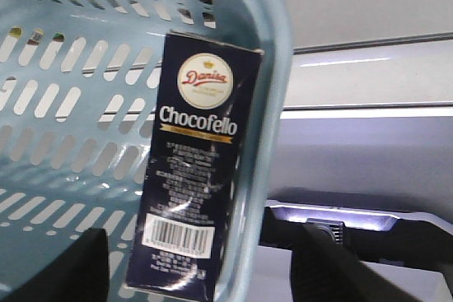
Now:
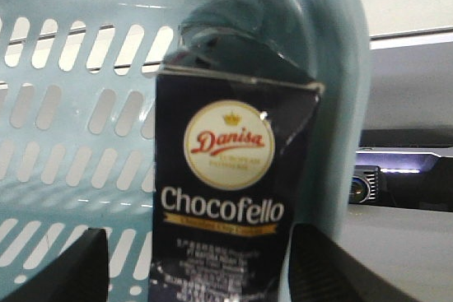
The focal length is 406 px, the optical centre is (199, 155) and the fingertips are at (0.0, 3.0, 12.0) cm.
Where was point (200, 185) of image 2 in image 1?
[185, 105]
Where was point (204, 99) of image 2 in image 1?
[193, 52]
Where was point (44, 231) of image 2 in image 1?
[48, 204]
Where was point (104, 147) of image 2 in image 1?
[107, 141]
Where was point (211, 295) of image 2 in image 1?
[185, 183]
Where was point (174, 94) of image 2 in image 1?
[174, 47]
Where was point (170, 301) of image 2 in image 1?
[157, 190]
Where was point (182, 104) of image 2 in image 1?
[179, 53]
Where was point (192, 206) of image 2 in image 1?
[179, 119]
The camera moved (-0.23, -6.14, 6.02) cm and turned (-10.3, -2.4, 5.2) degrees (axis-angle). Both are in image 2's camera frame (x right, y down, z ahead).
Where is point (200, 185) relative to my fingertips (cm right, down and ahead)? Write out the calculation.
In image 1: (185, 105)
Lens distortion: small
Corrected for the turn = (185, 105) rotated by (10.3, 2.4, -5.2) degrees = (194, 29)
Disparity in y = 29 − 185 = -156 px
Pixels from centre = 29 − 155 = -126 px
Depth = (focal length × move down − pixels from centre × move ahead) / disparity = (406 × (-6.14) − (-126) × 6.02) / (-156) = (-2492.84 − (-758.52)) / (-156) = -1734.32 / (-156) = 11.1 cm
Right of the camera = (x − centre x) × depth / focal length = (200 − 199) × 11.1 / 406 = 0.0 cm
Down from the camera = (y − centre y) × depth / focal length = (185 − 155) × 11.1 / 406 = 0.8 cm
Offset = (right, down, depth) − fingertips = (0.0, 0.8, 11.1) − (0.0, 3.0, 12.0) = (0.0, -2.2, -0.9) cm
Between the fingers? no
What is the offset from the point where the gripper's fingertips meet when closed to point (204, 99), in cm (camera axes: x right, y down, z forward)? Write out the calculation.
In image 1: (193, 52)
Lens distortion: small
Corrected for the turn = (193, 52) rotated by (10.3, 2.4, -5.2) degrees = (197, -30)
Disparity in y = -30 − 99 = -129 px
Pixels from centre = -30 − 155 = -185 px
Depth = (focal length × move down − pixels from centre × move ahead) / disparity = (406 × (-6.14) − (-185) × 6.02) / (-129) = (-2492.84 − (-1113.7)) / (-129) = -1379.14 / (-129) = 10.7 cm
Right of the camera = (x − centre x) × depth / focal length = (204 − 199) × 10.7 / 406 = 0.1 cm
Down from the camera = (y − centre y) × depth / focal length = (99 − 155) × 10.7 / 406 = -1.5 cm
Offset = (right, down, depth) − fingertips = (0.1, -1.5, 10.7) − (0.0, 3.0, 12.0) = (0.1, -4.5, -1.3) cm
Between the fingers? no
